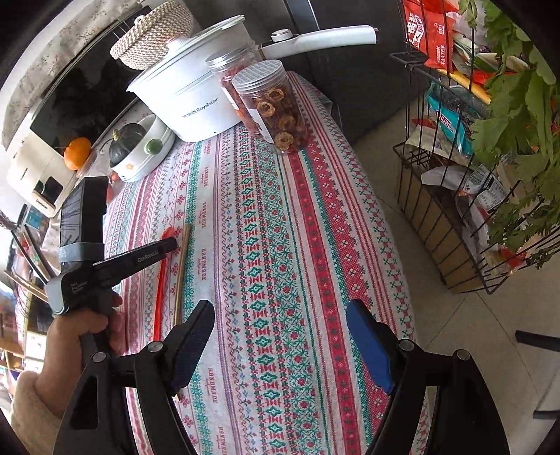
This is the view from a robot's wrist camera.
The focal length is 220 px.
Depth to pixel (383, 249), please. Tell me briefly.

The distance between the lens and pixel (383, 249) is 18.5 cm.

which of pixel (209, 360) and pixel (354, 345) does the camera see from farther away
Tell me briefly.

Between pixel (209, 360) and pixel (354, 345), the object deeper in the scene is pixel (209, 360).

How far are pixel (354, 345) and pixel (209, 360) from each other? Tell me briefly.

Pixel (354, 345) and pixel (209, 360) are 15.0 cm apart.

